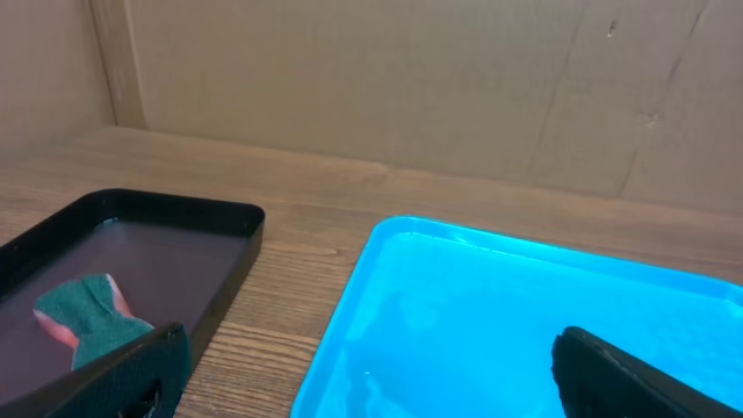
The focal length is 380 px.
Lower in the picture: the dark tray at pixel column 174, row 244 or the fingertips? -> The fingertips are lower in the picture.
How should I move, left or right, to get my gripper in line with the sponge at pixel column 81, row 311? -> From what I can see, left.
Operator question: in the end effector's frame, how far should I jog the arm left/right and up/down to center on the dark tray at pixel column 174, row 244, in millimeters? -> To line the gripper up with the dark tray at pixel column 174, row 244 in its own frame, it should move 201 mm to the left and 126 mm down.
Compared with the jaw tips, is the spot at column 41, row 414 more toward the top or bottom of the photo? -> The spot at column 41, row 414 is nearer the bottom of the photo than the jaw tips.
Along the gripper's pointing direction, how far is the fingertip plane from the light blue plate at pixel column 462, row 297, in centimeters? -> It's 21.3 cm.
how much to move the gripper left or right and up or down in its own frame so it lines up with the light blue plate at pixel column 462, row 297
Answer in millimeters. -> Shift 85 mm to the right and 159 mm down.
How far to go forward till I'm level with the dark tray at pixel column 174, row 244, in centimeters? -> 25.5 cm.
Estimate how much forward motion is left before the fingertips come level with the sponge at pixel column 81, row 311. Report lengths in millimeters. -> Roughly 132 mm ahead of the tips.
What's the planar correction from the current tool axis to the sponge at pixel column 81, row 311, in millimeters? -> In the end effector's frame, pointing the fingers straight at the sponge at pixel column 81, row 311 calls for a shift of 204 mm to the left and 107 mm down.
